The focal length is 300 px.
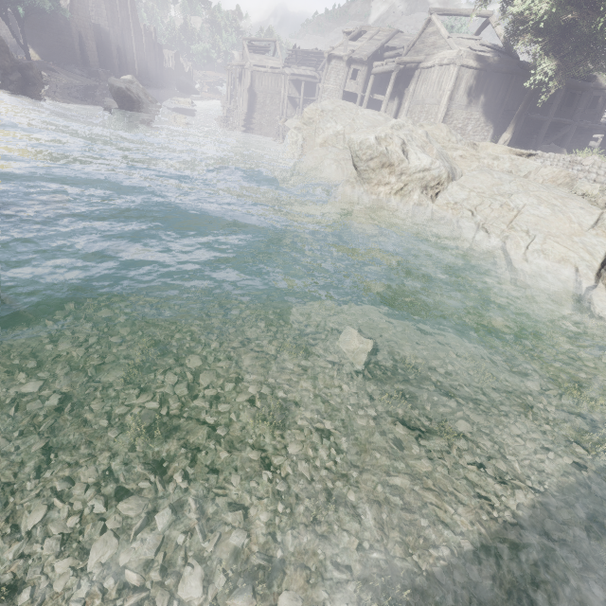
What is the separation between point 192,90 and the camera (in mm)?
63250

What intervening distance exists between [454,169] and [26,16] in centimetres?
4831

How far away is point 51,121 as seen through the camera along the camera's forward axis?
1805 cm

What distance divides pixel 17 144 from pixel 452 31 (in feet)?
149

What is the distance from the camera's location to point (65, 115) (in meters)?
20.8

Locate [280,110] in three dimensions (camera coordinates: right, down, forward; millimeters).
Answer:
(-3440, -29790, 46844)

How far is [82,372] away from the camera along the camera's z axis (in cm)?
430

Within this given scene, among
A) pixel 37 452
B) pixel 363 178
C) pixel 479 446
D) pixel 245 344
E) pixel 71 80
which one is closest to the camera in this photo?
pixel 37 452

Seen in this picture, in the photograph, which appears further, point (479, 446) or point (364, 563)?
point (479, 446)

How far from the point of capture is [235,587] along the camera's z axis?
8.70ft

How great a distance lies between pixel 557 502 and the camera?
11.6 feet

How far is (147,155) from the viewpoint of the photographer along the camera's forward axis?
655 inches

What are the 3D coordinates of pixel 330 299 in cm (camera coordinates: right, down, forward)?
(62, -7, 671)

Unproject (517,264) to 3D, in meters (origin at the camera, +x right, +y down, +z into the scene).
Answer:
(5.67, -1.01, 8.02)

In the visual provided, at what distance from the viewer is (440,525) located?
3.17 meters

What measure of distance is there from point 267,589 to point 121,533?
1.47 meters

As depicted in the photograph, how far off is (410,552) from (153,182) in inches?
566

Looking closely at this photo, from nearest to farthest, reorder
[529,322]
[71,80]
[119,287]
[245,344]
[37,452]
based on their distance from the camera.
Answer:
[37,452] < [245,344] < [119,287] < [529,322] < [71,80]

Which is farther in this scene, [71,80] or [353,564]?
[71,80]

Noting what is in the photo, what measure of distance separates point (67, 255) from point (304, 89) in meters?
50.6

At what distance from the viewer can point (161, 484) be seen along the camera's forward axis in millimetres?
3229

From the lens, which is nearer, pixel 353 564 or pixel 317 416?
pixel 353 564

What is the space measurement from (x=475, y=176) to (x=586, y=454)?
9.28 meters
